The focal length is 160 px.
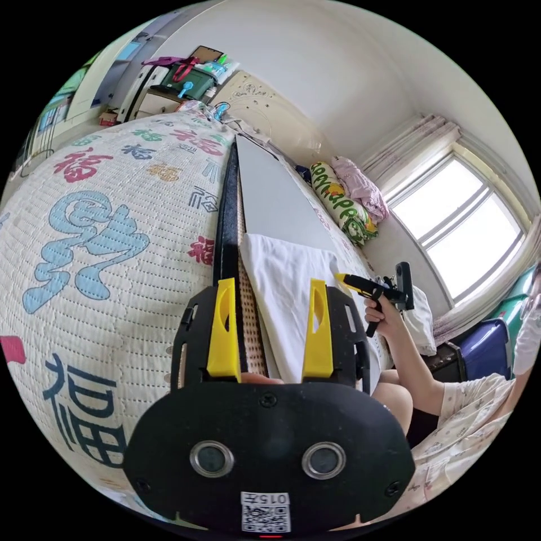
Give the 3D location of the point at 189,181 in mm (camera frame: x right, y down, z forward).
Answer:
(-259, -302, 407)

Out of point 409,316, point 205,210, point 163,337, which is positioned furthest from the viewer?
point 409,316

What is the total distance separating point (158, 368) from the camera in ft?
0.551

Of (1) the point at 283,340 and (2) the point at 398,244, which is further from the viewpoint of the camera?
(2) the point at 398,244

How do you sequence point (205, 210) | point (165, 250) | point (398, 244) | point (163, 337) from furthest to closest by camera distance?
point (398, 244), point (205, 210), point (165, 250), point (163, 337)

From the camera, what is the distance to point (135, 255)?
0.724ft

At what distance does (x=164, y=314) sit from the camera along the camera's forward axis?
219mm

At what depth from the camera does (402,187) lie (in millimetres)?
2210

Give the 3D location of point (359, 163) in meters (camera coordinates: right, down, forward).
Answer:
(1.947, -2.509, 2.664)

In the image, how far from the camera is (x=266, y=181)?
0.829 meters

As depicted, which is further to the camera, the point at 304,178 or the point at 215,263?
the point at 304,178

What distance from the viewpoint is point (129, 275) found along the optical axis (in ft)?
0.657

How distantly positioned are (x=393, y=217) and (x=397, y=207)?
766 mm

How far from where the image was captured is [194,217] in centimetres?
36.1

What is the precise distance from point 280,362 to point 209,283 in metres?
0.206

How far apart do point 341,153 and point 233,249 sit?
385.3cm

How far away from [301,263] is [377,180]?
3.311 metres

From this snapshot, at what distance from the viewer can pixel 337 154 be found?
2.681 meters

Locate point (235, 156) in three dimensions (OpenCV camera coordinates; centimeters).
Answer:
(-22.3, -73.7, 79.1)

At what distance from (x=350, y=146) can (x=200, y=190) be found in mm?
3872

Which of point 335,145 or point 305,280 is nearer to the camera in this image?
point 305,280

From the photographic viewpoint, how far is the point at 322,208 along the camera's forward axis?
73.37 inches

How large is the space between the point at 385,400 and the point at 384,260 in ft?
8.250
